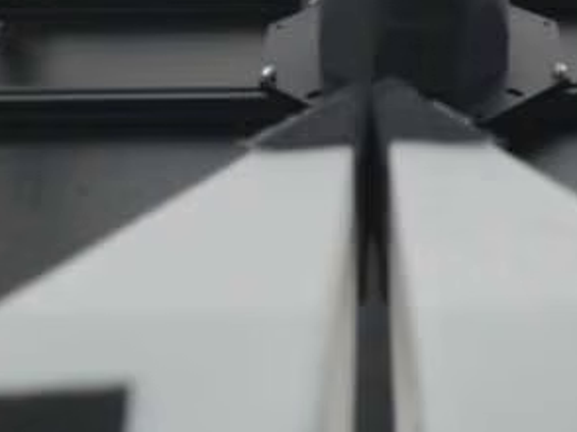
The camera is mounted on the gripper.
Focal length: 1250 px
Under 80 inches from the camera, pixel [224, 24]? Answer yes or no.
yes
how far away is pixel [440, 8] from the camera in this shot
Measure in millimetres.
Pixel [440, 8] sits 655 millimetres from the camera.
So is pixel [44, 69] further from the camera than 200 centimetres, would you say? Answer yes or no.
no
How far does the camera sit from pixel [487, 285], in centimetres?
Relative to the camera, pixel [487, 285] sits at a depth of 7.2 centimetres.
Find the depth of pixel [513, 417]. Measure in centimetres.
Pixel [513, 417] has a depth from the camera of 6.1 centimetres.
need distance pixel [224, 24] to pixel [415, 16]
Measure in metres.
distance from pixel [224, 24] to pixel [415, 16] is roughly 0.285 metres
